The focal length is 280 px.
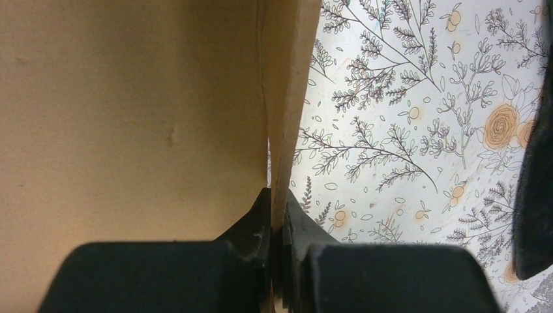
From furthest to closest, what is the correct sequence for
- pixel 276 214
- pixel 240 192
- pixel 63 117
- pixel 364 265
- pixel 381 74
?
pixel 381 74 → pixel 240 192 → pixel 63 117 → pixel 276 214 → pixel 364 265

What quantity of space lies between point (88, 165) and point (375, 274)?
0.480 ft

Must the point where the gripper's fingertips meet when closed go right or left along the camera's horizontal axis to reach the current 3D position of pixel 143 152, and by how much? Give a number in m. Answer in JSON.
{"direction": "left", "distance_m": 0.067}

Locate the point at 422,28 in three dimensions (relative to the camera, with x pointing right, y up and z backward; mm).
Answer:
(97, 89, -190)

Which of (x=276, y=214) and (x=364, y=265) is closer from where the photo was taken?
(x=364, y=265)

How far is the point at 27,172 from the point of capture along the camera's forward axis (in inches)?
5.05

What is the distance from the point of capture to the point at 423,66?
19.9 centimetres

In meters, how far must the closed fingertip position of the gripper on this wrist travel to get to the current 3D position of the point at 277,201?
0.034

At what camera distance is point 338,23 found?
0.171 metres

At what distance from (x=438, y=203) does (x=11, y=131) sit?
0.287m

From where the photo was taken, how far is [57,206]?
0.137m

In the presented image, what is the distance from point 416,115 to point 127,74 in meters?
0.189

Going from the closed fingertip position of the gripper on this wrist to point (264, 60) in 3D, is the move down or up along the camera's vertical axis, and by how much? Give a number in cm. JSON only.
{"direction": "up", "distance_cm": 6.6}

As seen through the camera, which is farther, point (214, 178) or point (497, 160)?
point (497, 160)

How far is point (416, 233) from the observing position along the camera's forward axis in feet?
0.805

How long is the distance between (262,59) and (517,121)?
243 mm

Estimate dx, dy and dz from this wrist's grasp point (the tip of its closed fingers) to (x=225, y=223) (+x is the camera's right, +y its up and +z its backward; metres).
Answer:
(-0.031, -0.019, -0.018)

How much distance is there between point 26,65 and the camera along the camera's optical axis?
0.384ft

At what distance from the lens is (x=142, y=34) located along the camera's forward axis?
0.125 metres

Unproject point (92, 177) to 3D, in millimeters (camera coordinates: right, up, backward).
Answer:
(-92, -9, -137)

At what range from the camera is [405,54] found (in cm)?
19.1

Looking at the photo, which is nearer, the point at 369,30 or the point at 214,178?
the point at 214,178

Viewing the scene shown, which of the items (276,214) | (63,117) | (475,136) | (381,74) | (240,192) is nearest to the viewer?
(276,214)

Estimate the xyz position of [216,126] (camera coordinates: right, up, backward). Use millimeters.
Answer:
(-32, 17, -145)

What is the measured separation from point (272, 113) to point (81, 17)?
90 millimetres

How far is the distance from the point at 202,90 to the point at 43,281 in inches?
5.33

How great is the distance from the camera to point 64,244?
14.5 centimetres
